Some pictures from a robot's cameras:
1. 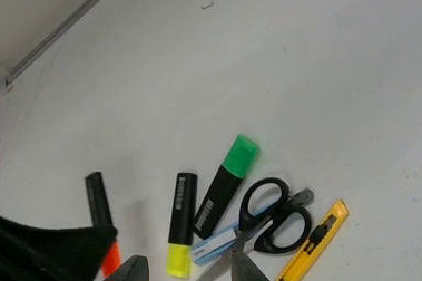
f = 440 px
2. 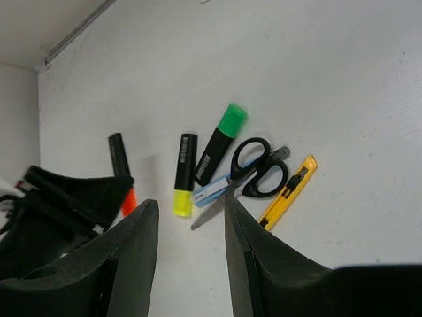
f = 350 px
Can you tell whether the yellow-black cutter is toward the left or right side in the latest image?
Right
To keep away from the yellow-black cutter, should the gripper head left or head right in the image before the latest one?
Left
